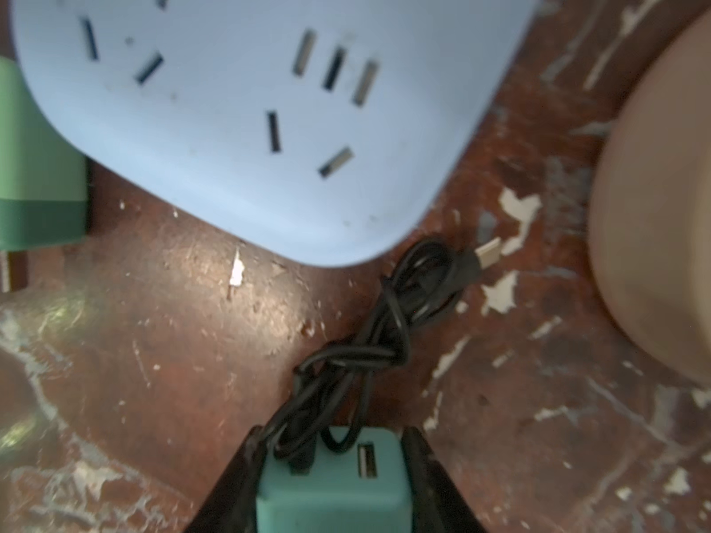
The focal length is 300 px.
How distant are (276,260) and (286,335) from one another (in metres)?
0.025

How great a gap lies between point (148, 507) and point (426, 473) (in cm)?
12.6

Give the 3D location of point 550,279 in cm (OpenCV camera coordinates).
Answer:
(5.6, 0.4, 9.3)

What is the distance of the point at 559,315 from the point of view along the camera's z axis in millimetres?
95

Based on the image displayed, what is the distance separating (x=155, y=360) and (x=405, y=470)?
0.093m

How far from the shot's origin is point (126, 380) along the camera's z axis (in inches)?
4.25

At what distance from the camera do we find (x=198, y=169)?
0.200ft

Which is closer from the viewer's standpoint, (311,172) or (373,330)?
(311,172)

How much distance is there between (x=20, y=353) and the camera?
108mm

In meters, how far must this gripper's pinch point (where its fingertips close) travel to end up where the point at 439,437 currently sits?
0.040

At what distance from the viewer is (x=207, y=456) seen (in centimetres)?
11.3

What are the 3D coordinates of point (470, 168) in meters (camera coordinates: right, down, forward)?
(0.032, -0.026, 0.088)

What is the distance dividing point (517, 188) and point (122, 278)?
0.131 metres

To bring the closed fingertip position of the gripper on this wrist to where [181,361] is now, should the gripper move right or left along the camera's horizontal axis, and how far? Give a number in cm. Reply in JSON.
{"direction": "left", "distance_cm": 5.5}

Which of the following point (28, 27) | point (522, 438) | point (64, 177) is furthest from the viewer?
point (522, 438)

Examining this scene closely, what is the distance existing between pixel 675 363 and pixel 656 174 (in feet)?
0.169

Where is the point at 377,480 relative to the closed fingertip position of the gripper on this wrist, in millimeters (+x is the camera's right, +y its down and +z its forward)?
(15, 0, -16)

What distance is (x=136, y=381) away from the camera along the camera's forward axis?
10.8cm

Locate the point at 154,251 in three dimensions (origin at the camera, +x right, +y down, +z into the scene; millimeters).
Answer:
(-69, -5, 97)

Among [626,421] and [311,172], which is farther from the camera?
[626,421]

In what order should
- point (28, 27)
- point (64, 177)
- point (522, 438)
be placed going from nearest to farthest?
1. point (28, 27)
2. point (64, 177)
3. point (522, 438)

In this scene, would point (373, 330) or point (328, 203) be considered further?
point (373, 330)

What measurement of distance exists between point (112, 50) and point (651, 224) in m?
0.135

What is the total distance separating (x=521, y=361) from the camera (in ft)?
0.325

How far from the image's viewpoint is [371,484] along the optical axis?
0.077 metres

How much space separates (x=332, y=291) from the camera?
0.097 meters

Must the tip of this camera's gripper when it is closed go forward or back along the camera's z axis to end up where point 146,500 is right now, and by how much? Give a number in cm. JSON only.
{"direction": "forward", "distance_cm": 2.6}
